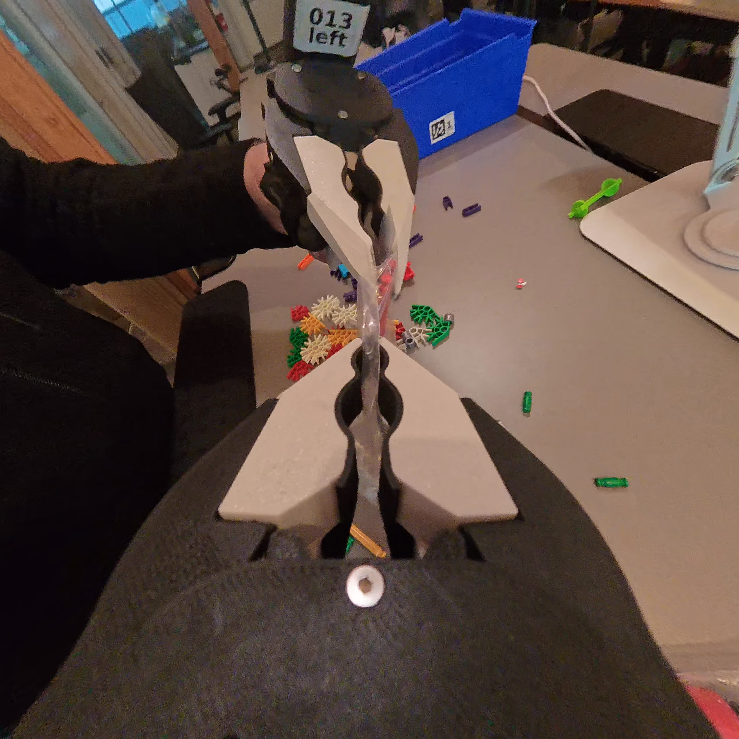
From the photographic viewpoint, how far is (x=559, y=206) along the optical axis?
378 mm

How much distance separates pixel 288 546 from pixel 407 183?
7.71 inches

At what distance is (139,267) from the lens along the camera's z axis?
13.12 inches

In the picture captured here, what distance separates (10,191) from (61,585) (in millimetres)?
333

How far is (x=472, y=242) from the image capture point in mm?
389

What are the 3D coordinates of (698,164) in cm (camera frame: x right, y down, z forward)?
(35.9, -22.5, 34.4)

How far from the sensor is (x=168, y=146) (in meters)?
4.303

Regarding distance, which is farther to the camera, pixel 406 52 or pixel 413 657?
pixel 406 52

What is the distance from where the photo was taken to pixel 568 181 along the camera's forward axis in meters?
0.397

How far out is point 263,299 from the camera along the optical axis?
0.453 m

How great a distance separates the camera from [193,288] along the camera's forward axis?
2.471ft

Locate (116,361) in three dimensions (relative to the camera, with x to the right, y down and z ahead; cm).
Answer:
(-23.9, -0.8, 29.6)

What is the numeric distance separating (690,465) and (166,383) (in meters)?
0.489

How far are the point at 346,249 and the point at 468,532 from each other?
0.146 m

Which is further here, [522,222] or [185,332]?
[185,332]

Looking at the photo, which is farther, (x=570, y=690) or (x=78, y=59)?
(x=78, y=59)

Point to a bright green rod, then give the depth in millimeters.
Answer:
[595,197], 352 millimeters

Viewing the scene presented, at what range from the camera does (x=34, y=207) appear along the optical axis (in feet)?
0.962
